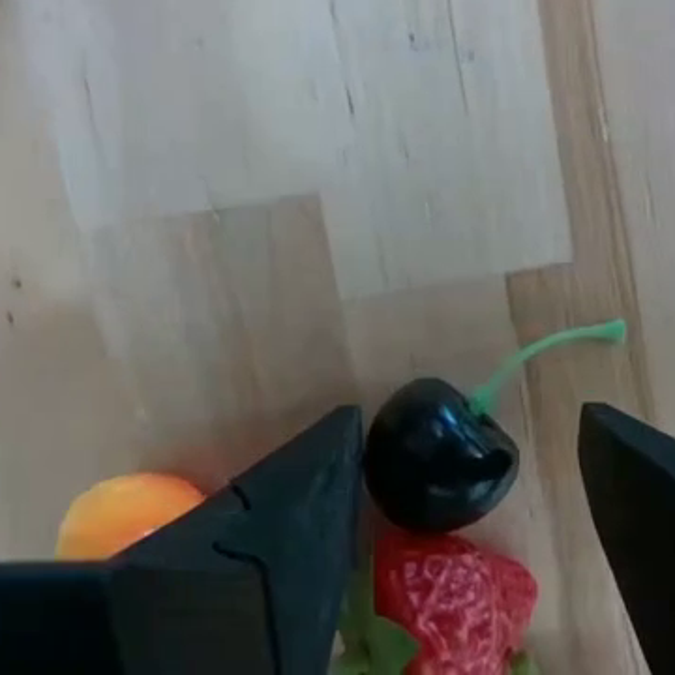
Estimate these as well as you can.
From the camera's view, is the claim 'the red strawberry at (458, 582) is not right of the small orange fruit at (128, 510)' mistaken? yes
As the camera sees it, on which side, right or left, is the small orange fruit at (128, 510) free to be touched without a sideways swipe also catching the red strawberry at (458, 582)? left
